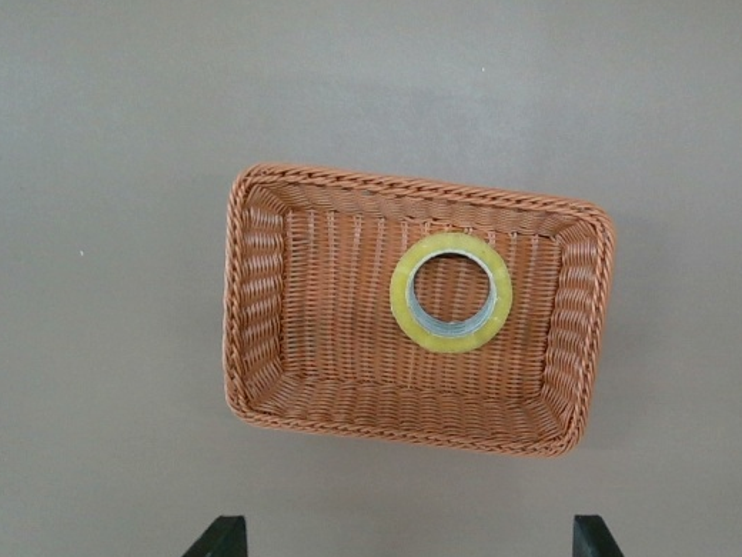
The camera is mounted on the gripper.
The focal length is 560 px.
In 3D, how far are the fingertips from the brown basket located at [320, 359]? 42.4 cm
